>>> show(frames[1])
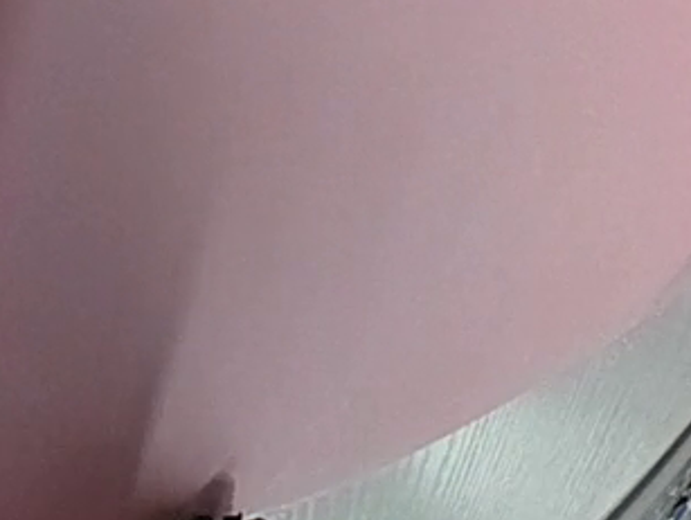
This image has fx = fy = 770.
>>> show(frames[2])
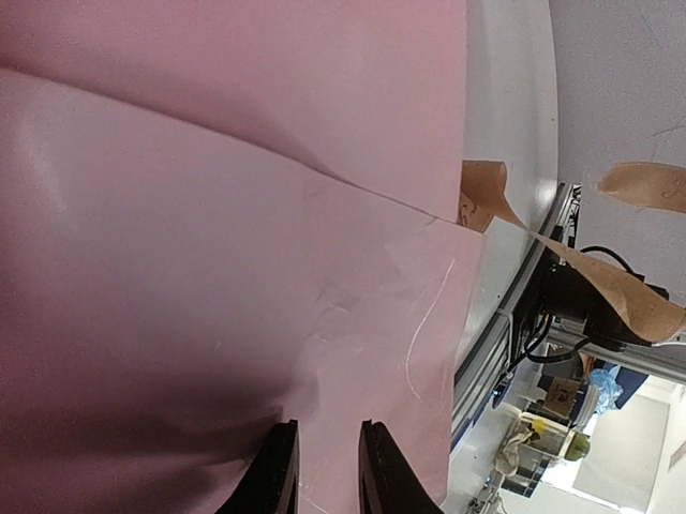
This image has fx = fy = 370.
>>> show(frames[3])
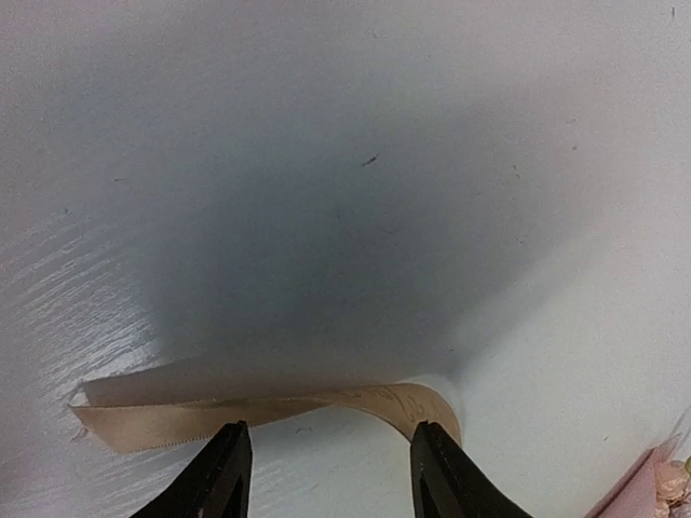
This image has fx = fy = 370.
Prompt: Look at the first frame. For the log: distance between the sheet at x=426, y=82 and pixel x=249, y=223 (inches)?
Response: Roughly 1.1 in

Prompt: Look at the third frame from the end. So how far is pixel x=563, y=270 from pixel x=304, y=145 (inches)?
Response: Roughly 3.4 in

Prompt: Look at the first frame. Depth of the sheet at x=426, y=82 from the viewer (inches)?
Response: Roughly 3.3 in

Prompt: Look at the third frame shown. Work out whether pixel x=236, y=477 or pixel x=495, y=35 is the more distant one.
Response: Pixel x=495, y=35

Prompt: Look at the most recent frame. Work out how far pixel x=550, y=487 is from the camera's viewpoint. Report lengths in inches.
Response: Roughly 6.8 in

